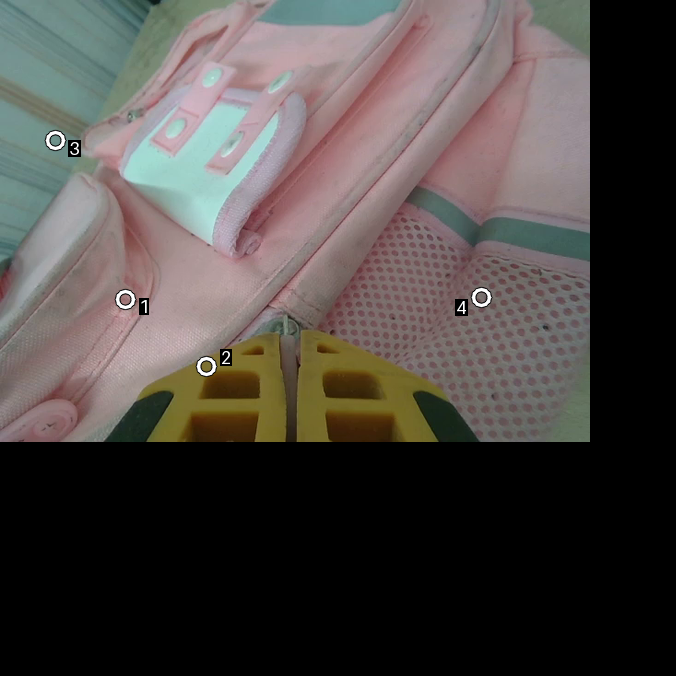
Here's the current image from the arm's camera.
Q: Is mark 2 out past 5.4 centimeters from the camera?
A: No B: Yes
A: B
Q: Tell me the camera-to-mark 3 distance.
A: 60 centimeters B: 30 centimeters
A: A
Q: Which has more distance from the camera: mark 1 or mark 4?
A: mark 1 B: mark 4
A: A
